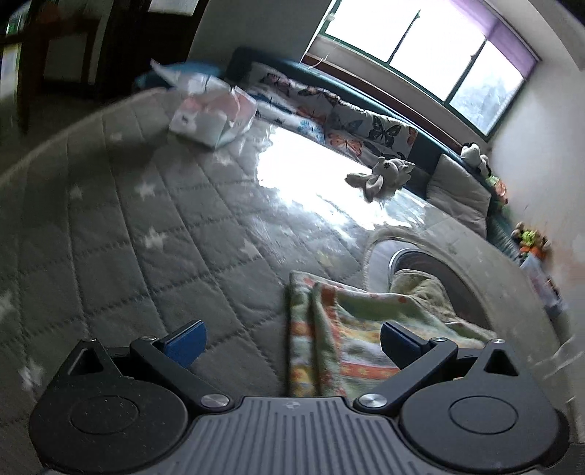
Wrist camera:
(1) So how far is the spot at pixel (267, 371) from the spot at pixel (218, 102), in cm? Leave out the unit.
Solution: 33.5
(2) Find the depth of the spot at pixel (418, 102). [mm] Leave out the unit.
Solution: 1993
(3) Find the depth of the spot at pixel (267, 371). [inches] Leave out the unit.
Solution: 6.9
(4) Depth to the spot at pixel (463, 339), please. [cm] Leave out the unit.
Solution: 27.0
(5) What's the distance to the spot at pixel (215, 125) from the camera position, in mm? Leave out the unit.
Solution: 319
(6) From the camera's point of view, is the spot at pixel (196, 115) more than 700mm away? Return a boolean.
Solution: false
